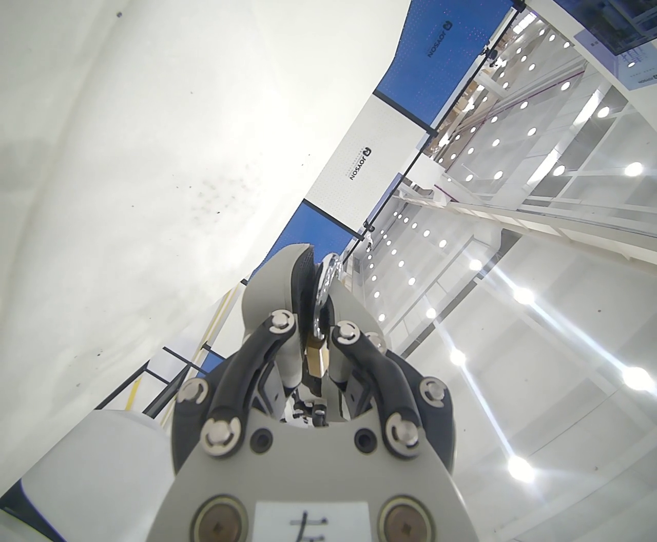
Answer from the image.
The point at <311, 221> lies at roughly 3424mm from the camera.
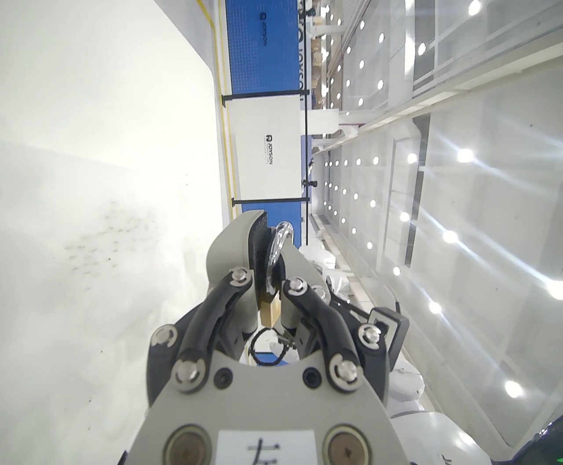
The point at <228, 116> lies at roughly 2944mm from the camera.
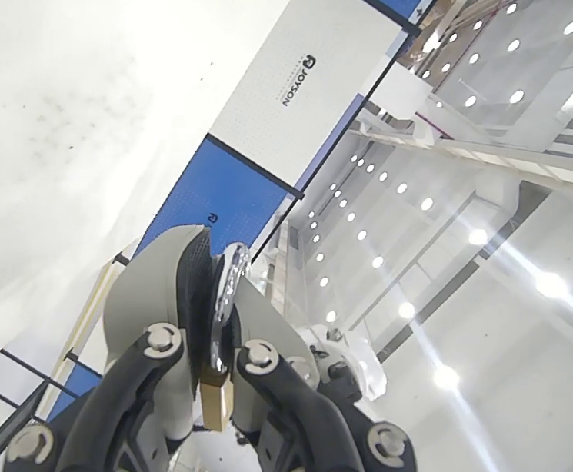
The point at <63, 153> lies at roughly 202mm from the camera.
